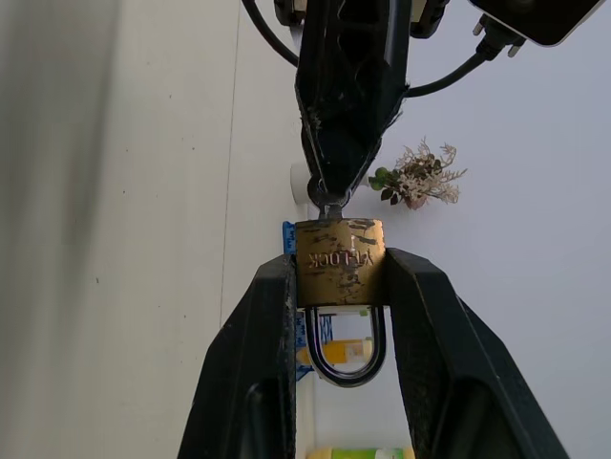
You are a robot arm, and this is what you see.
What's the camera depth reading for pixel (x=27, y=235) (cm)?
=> roughly 14.1 centimeters
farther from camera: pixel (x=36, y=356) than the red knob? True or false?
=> I don't see the red knob anywhere in the frame.
